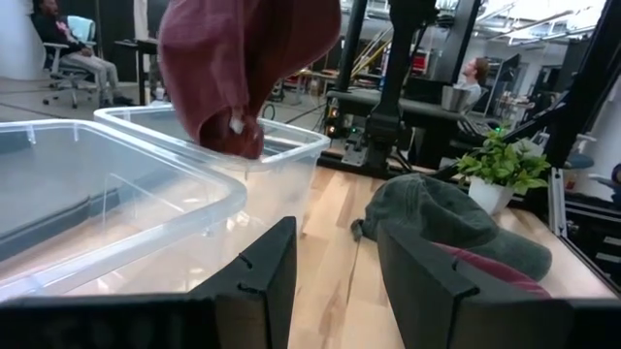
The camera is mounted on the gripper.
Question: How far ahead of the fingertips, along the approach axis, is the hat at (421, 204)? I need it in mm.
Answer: 327 millimetres.

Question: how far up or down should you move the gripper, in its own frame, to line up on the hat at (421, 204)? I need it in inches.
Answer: Down by 5 inches.

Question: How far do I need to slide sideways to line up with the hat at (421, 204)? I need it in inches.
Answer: Right by 6 inches.

